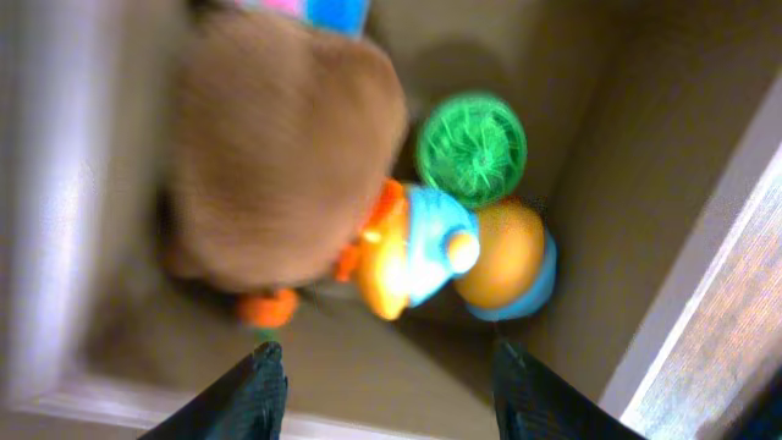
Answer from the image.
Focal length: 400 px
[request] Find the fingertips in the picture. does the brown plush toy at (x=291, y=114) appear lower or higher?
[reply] higher
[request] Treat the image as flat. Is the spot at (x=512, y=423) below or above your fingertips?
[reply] below
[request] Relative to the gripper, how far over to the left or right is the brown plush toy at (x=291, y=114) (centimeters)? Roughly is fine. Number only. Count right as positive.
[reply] -3
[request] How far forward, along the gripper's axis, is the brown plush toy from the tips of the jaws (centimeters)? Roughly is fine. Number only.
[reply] 4
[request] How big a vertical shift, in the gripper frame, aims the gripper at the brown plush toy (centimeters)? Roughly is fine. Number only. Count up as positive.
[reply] 5
